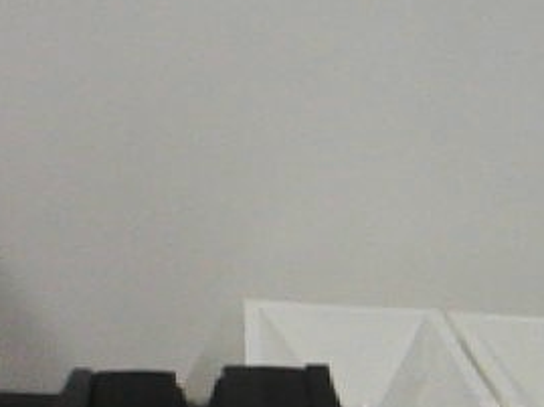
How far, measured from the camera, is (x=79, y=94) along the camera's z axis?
812 mm

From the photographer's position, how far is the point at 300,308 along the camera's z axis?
79.6cm

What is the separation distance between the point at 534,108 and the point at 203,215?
0.282m

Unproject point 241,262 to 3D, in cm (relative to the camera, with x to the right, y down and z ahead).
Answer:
(-2.6, 5.0, 84.5)

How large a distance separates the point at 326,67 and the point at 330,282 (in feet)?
0.593

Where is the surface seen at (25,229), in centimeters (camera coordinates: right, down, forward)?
(-20.9, 2.3, 83.6)

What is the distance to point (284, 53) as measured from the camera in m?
0.808

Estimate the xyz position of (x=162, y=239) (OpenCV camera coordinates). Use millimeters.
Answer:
(-92, 31, 839)

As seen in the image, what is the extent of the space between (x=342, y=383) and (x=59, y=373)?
0.805ft

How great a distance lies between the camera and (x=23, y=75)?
0.808m

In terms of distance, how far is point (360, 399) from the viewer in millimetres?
799

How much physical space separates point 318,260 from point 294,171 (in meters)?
0.079

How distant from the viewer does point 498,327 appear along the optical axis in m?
0.795

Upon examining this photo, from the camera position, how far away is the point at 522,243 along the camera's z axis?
0.846m

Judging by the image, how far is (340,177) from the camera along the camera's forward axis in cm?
83.1

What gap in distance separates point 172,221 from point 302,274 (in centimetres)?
11.8

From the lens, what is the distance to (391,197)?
835 millimetres

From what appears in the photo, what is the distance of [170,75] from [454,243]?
273mm
